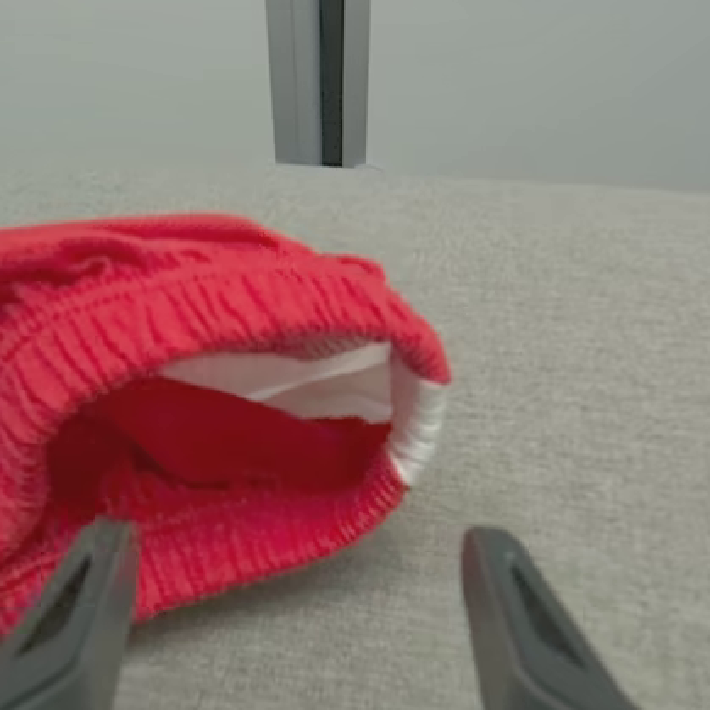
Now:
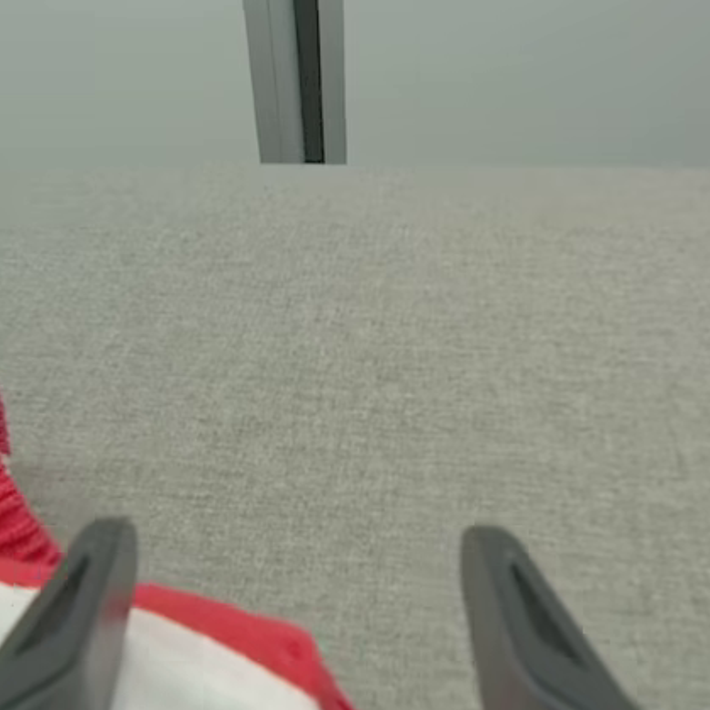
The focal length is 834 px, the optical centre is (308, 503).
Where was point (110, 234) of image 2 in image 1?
hidden
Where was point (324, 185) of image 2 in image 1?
[334, 195]
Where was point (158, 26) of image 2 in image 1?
[173, 1]
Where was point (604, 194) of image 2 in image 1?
[641, 222]
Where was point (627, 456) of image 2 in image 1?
[659, 558]
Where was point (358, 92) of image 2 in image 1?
[381, 83]
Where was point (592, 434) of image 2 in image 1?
[618, 526]
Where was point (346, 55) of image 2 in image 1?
[371, 42]
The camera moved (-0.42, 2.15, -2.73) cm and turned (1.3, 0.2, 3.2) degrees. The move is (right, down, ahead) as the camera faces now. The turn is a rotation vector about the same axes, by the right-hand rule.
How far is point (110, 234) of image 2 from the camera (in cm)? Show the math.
In image 1: hidden, so can't triangulate
Depth by eye ≈ 30.6 cm
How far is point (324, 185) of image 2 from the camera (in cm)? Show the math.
In image 1: (334, 195)
Lens distortion: small
Without the rotation = (334, 195) rotated by (-1.3, -0.2, -3.2) degrees = (314, 215)
Shift in y = 215 − 185 = 30 px
Pixels from centre = 215 − 503 = -288 px
Depth = (focal length × move down − pixels from centre × move ahead) ÷ shift = (834 × 2.15 − (-288) × (-2.73)) ÷ 30 = (1793.1 − 786.24) ÷ 30 = 1006.86 ÷ 30 = 33.6 cm
